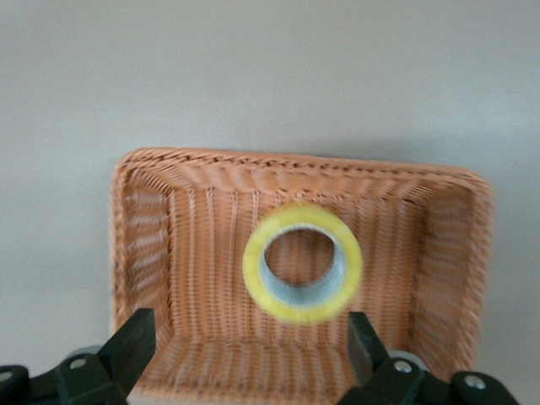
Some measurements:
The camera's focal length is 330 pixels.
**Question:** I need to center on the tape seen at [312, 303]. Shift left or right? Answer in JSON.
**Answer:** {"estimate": "right"}

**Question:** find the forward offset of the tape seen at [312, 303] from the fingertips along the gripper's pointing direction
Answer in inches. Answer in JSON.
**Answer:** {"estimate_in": 5.8}

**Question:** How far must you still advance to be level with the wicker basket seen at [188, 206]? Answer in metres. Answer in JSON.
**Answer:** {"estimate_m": 0.187}

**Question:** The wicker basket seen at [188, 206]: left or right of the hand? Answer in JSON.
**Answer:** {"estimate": "left"}

